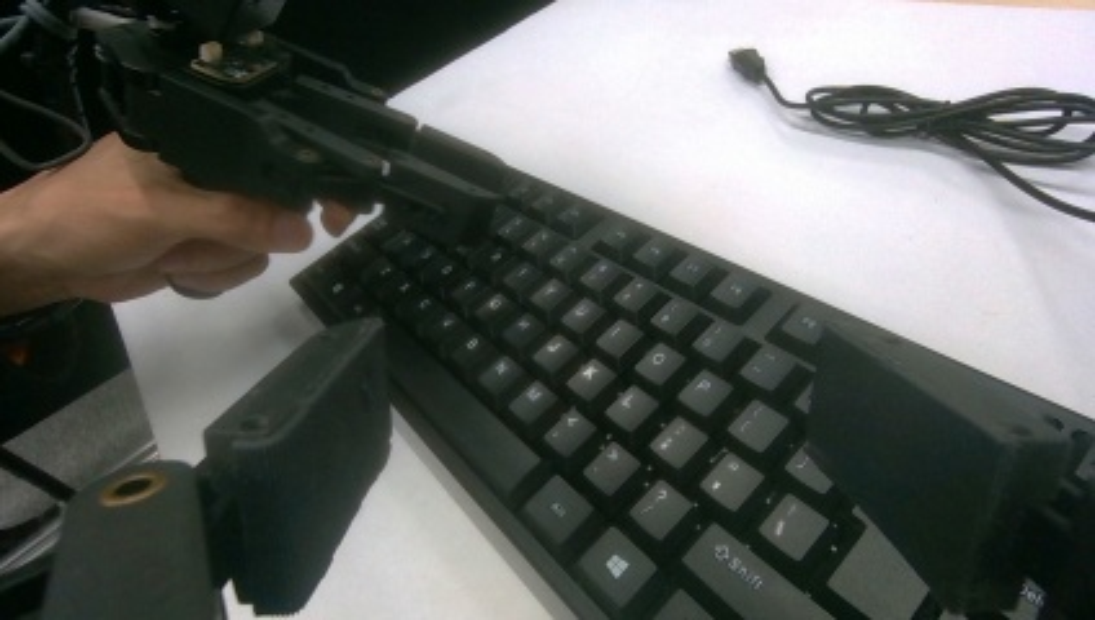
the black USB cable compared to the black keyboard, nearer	the black keyboard
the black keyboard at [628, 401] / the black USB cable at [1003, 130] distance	20.6 cm
